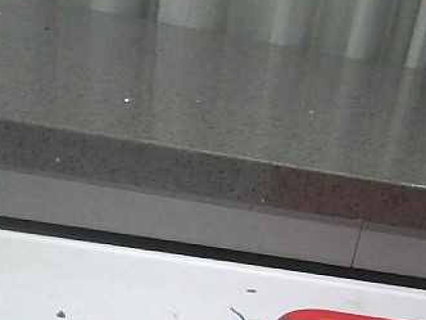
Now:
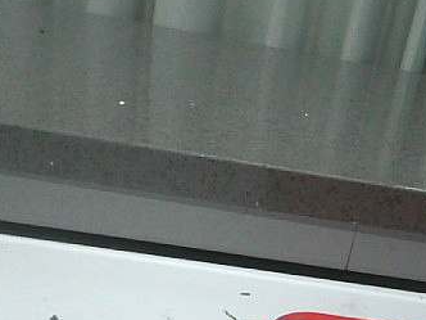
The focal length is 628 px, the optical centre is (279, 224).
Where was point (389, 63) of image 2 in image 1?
[393, 61]
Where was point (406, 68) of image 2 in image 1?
[410, 66]
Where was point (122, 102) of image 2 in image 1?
[127, 99]
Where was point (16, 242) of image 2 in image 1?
[22, 238]
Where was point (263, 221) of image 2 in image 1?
[269, 218]
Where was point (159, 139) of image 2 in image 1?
[165, 136]
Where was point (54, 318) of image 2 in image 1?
[61, 314]
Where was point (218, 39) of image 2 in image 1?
[222, 36]
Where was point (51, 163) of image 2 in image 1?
[58, 160]
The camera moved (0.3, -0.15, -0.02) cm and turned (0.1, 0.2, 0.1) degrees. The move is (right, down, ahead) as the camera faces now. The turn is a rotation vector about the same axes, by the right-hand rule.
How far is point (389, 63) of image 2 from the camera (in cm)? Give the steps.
Same point in image 1: (393, 61)
Lens distortion: small
Without the rotation = (393, 61) rotated by (-0.1, -0.2, -0.1) degrees = (390, 62)
Shift in x = 390 - 389 = 1 px, too small to triangulate
Estimated depth ≈ 118.4 cm
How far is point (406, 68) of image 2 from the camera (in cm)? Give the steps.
Same point in image 1: (410, 66)
Lens distortion: small
Without the rotation = (410, 66) rotated by (-0.1, -0.2, -0.1) degrees = (407, 67)
Shift in x = 407 - 406 = 1 px, too small to triangulate
Estimated depth ≈ 117.0 cm
